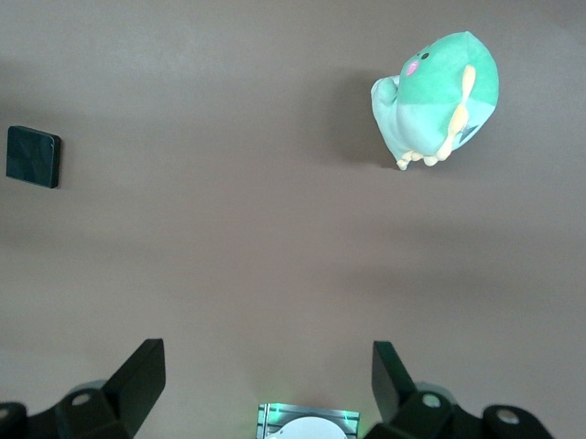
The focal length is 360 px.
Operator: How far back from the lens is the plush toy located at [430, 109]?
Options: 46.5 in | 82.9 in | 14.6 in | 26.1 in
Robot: 14.6 in
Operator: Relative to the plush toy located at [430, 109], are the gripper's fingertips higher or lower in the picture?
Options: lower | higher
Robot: lower
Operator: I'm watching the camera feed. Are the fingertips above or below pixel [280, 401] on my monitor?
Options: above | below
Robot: above
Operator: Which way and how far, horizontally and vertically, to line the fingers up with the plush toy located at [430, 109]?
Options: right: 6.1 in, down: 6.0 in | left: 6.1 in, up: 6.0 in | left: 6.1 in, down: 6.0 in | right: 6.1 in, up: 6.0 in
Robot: right: 6.1 in, up: 6.0 in
